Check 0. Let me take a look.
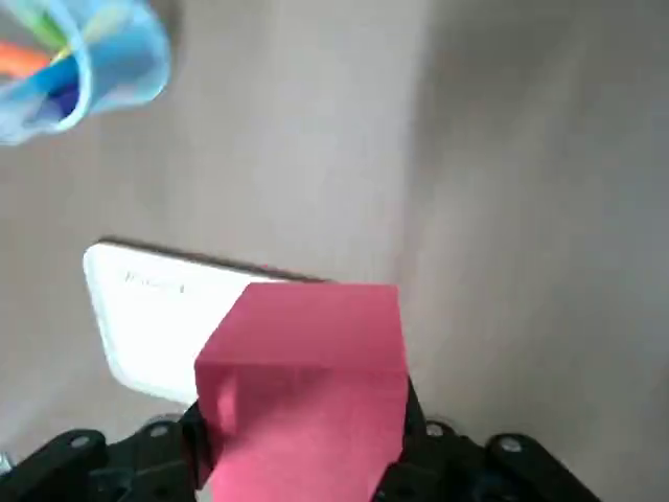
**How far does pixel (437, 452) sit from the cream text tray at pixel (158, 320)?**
Roughly 44.0 cm

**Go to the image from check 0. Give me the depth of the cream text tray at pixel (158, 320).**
Roughly 46.9 cm

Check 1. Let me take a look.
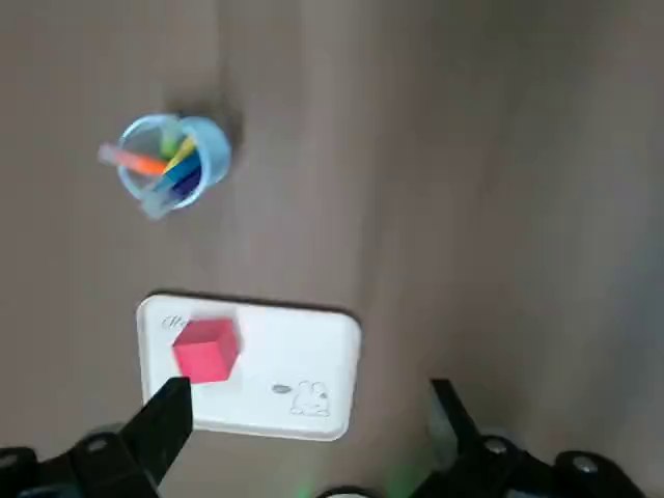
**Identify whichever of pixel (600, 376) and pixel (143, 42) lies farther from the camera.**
Pixel (600, 376)

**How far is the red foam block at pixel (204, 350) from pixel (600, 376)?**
Roughly 55.4 cm

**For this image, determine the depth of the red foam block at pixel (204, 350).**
Roughly 50.4 cm

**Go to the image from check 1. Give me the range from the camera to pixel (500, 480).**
Roughly 8.3 cm

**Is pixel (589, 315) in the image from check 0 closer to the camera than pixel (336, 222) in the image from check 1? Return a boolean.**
True

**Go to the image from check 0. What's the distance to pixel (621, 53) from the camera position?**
Roughly 25.8 cm

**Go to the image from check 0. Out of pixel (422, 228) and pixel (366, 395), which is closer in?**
Pixel (366, 395)

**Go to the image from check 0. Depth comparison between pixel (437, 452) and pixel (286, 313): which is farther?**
Pixel (286, 313)

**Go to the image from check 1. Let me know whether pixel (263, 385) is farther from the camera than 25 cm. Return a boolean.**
True

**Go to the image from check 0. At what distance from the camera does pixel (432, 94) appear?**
Roughly 29.4 cm

